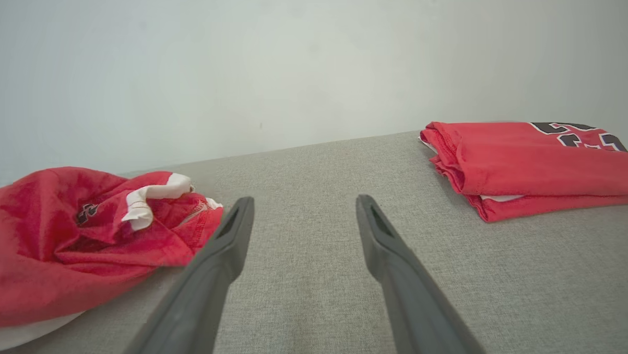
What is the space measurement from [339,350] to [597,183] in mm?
263

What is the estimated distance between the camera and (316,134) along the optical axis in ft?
2.054

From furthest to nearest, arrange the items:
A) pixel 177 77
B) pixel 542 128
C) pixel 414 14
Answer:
pixel 177 77 > pixel 414 14 > pixel 542 128

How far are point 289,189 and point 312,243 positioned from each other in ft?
0.323

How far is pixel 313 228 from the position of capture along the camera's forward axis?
0.241 m

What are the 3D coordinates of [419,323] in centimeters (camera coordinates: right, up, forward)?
(2.6, -3.6, 6.0)

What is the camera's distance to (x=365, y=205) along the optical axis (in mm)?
99

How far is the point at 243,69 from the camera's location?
0.566 m

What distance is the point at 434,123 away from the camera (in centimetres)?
34.9

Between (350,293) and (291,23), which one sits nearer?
(350,293)

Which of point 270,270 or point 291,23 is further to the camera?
point 291,23

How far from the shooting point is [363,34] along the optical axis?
20.88 inches

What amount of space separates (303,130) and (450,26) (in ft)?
1.201

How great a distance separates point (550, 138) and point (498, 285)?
212 millimetres

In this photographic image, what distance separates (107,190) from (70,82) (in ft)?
1.774

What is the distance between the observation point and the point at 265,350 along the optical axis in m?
0.156

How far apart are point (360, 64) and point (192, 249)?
49.4cm

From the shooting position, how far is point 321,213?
25.8 centimetres

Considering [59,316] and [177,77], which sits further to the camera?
[177,77]

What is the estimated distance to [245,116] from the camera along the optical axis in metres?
0.612

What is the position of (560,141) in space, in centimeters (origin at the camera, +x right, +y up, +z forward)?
(27.1, 3.9, 27.2)

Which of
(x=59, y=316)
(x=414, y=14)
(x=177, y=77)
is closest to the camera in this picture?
(x=59, y=316)

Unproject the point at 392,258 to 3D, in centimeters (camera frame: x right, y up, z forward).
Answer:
(2.5, -2.5, 7.7)
